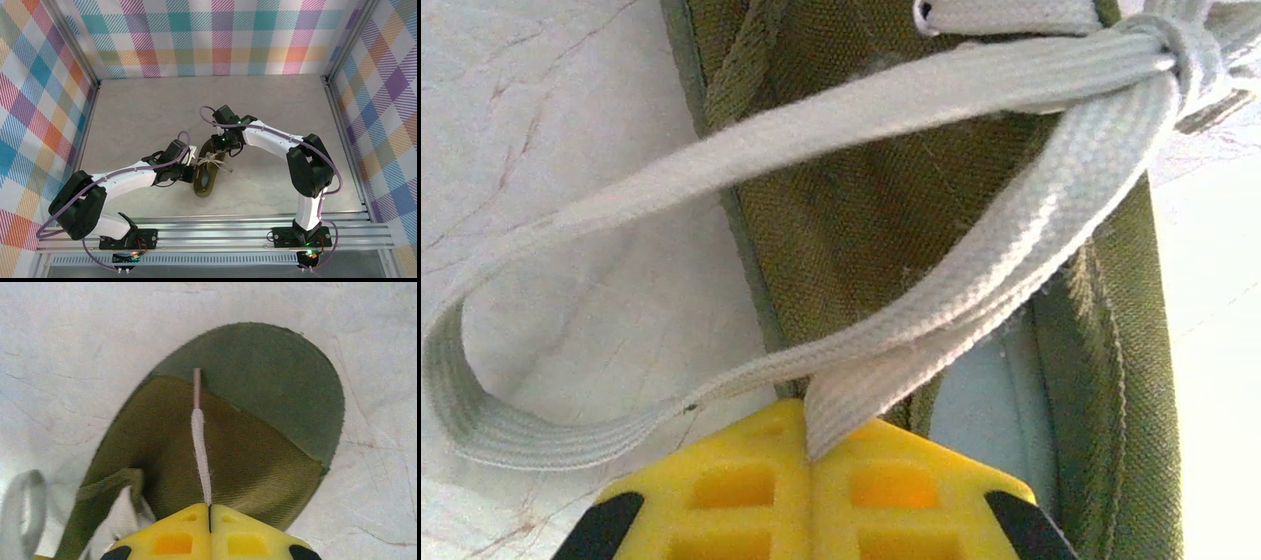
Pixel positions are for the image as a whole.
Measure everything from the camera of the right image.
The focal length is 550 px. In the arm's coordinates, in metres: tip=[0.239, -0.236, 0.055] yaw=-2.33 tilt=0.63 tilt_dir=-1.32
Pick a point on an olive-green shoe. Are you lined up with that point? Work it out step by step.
Olive-green shoe: pixel (858, 213)
Going straight down, the gripper lands at: (756, 390)
Gap right in the picture ≈ 0.013 m
Gap up in the picture ≈ 0.039 m
Picture right, in the arm's axes = (cos(yaw), sin(yaw)) = (cos(-2.33), sin(-2.33)) = (-0.688, -0.725)
Picture up, in the arm's axes = (-sin(yaw), cos(yaw)) = (0.725, -0.688)
Move = gap right × picture right + gap up × picture up = 0.013 × (-0.688, -0.725) + 0.039 × (0.725, -0.688) = (0.019, -0.036) m
Goal = tip + move = (0.239, -0.236) + (0.019, -0.036) = (0.258, -0.272) m
Length of the move = √(0.019² + (-0.036)²) = 0.041 m
Lined up (within 0.02 m)? 0.041 ≥ 0.02, so no
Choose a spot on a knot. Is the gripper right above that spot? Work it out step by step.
Knot: pixel (1192, 46)
Going straight down, the gripper lands at: (756, 390)
Gap right in the picture ≈ 0.024 m
Gap up in the picture ≈ 0.052 m
Picture right, in the arm's axes = (cos(yaw), sin(yaw)) = (cos(-2.33), sin(-2.33)) = (-0.688, -0.725)
Picture up, in the arm's axes = (-sin(yaw), cos(yaw)) = (0.725, -0.688)
Move = gap right × picture right + gap up × picture up = 0.024 × (-0.688, -0.725) + 0.052 × (0.725, -0.688) = (0.021, -0.053) m
Goal = tip + move = (0.239, -0.236) + (0.021, -0.053) = (0.260, -0.289) m
Length of the move = √(0.021² + (-0.053)²) = 0.057 m
Lined up (within 0.02 m)? 0.057 ≥ 0.02, so no
